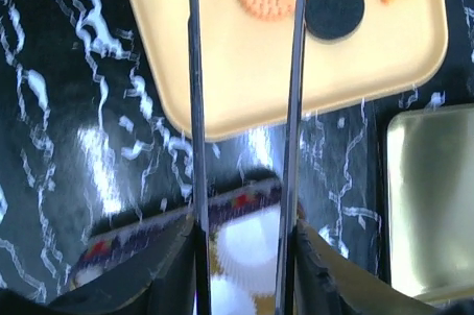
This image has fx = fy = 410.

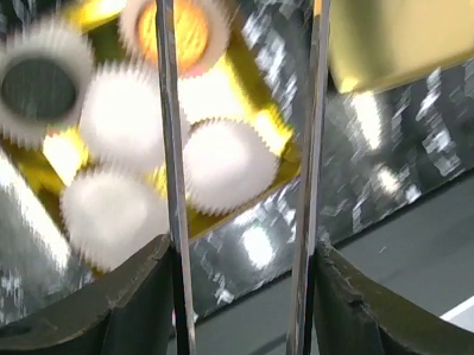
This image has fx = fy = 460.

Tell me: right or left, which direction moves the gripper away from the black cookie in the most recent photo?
right
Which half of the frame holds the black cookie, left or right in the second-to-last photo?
right
